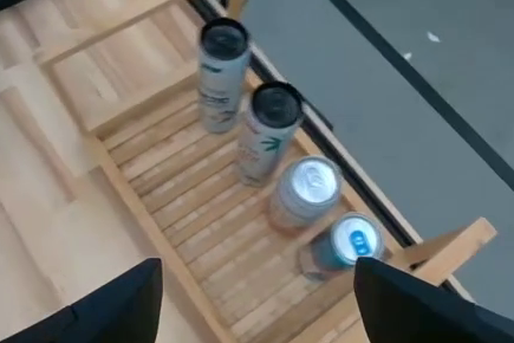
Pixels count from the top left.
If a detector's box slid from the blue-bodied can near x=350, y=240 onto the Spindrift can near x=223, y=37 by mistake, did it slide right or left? Left
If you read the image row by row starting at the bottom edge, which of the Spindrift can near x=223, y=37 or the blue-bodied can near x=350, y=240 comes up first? The blue-bodied can
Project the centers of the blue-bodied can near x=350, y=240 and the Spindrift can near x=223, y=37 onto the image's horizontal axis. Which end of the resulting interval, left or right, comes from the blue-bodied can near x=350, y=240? Right
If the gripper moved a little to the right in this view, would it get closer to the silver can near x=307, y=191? Yes
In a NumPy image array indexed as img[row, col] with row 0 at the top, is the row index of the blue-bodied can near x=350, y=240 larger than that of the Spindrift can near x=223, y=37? Yes
